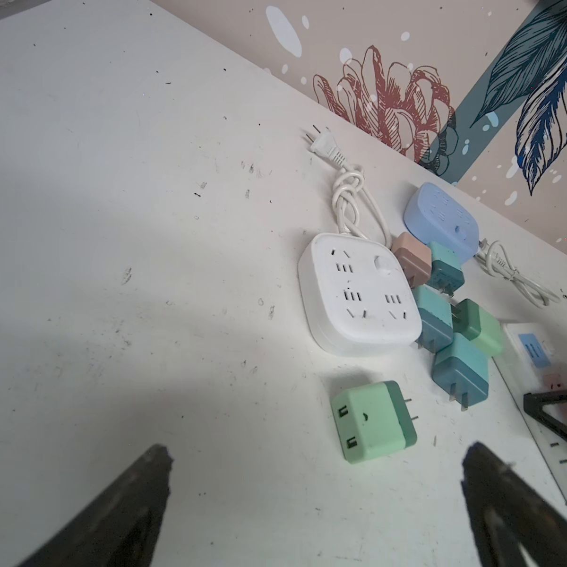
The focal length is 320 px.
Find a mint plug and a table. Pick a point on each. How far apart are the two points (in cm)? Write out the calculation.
Mint plug: at (371, 422), depth ≈ 20.2 cm
Table: at (59, 246), depth ≈ 19.6 cm
Difference across the image ≈ 21.9 cm
Depth difference = 20.2 - 19.6 = 0.6 cm
Total distance = √(difference across the image² + depth difference²) = √(21.9² + 0.6²) = 21.9 cm
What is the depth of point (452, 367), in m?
0.268
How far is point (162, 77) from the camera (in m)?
0.337
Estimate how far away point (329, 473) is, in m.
0.199
